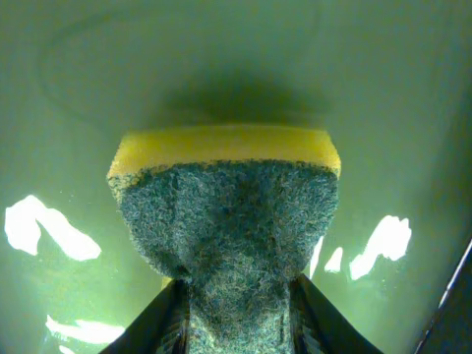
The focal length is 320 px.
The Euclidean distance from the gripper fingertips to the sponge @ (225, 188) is 0.039 m.
